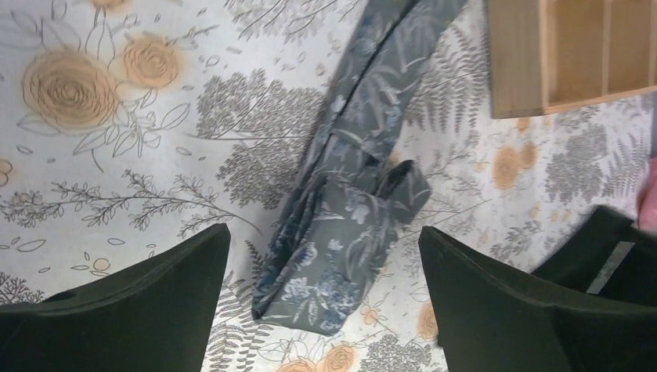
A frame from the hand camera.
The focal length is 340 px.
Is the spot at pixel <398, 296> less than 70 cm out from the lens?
Yes.

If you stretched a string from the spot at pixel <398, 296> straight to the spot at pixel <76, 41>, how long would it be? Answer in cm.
28 cm.

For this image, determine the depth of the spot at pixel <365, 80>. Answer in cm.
24 cm.

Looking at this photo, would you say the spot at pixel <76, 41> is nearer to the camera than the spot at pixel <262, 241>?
Yes.

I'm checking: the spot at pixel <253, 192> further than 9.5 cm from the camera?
Yes.

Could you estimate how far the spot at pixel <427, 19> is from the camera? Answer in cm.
26 cm.

